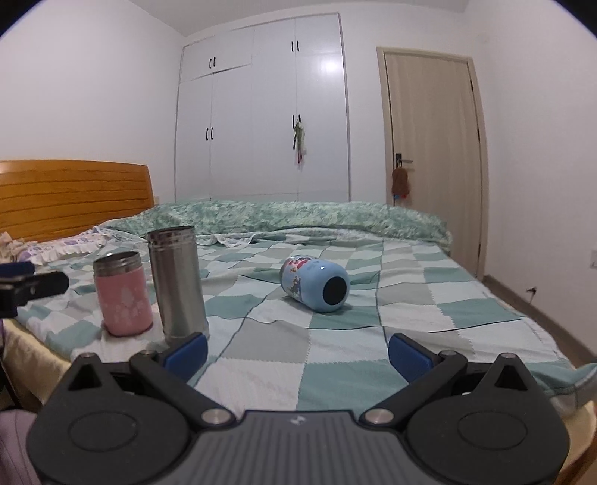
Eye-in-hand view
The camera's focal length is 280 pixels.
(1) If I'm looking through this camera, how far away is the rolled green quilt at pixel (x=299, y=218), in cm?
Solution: Its depth is about 115.9 cm.
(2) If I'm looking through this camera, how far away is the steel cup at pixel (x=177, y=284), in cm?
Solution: Its depth is about 30.8 cm.
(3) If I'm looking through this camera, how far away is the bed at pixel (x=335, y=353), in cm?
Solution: Its depth is about 29.5 cm.
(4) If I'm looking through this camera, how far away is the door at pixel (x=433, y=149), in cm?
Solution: Its depth is about 197.7 cm.
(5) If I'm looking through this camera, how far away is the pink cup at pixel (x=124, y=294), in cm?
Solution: Its depth is about 32.3 cm.
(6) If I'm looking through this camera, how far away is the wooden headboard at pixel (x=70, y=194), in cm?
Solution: Its depth is about 130.3 cm.
